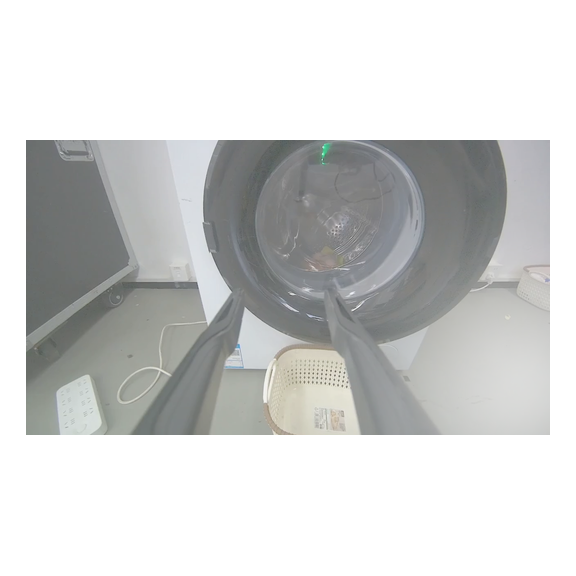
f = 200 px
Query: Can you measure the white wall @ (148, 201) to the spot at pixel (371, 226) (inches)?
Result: 39.5
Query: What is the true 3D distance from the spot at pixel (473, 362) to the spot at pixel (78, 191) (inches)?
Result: 63.6
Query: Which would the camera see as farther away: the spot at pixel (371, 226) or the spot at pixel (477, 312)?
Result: spot at pixel (477, 312)
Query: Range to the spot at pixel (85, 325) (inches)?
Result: 34.7
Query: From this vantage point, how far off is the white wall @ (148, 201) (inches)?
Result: 36.4
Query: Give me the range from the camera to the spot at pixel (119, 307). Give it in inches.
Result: 39.2
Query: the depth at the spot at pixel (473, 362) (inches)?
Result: 26.7
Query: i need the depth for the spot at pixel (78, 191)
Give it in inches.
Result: 29.0
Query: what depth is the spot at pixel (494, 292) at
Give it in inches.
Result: 41.0
